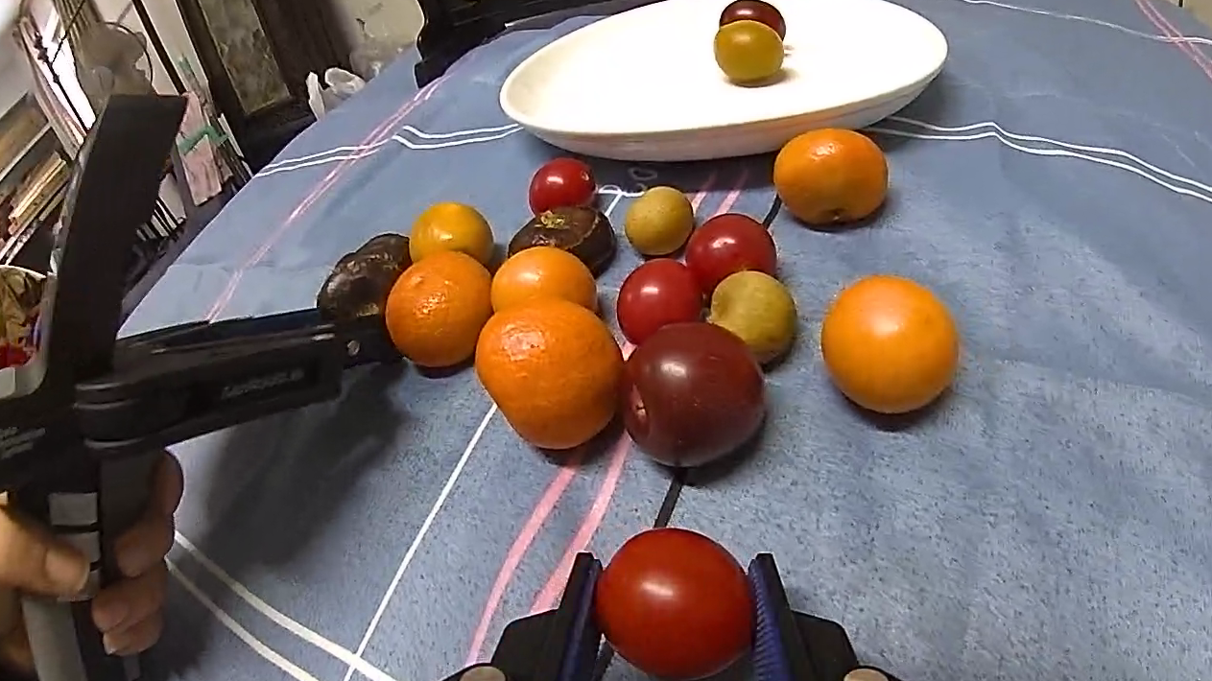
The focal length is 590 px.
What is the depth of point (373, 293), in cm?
21.4
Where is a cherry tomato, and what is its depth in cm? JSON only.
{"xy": [723, 246], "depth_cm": 18.4}
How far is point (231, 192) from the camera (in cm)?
144.0
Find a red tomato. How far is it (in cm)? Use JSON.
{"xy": [675, 598], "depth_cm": 10.2}
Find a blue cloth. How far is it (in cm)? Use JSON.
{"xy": [1160, 520], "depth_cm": 11.9}
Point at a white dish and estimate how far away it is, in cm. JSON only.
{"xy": [627, 86], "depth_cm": 32.6}
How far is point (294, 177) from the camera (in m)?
0.399
